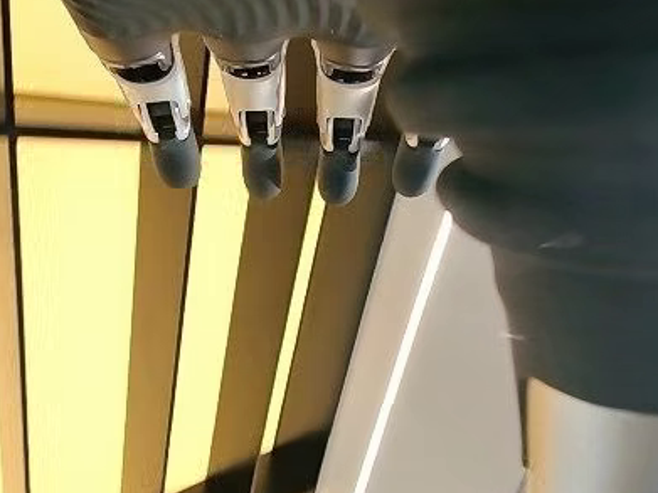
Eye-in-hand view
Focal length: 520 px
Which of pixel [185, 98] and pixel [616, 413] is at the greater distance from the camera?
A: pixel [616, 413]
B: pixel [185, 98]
B: pixel [185, 98]
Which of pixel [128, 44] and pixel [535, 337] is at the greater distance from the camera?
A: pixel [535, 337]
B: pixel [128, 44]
B: pixel [128, 44]
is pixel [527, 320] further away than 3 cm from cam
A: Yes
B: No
A: Yes
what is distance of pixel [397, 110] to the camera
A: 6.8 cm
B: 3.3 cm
A: 6.8 cm
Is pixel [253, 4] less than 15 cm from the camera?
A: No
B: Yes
B: Yes
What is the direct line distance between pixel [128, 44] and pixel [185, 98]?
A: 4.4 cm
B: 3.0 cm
A: 4.4 cm
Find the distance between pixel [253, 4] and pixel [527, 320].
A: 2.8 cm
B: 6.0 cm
B: 6.0 cm
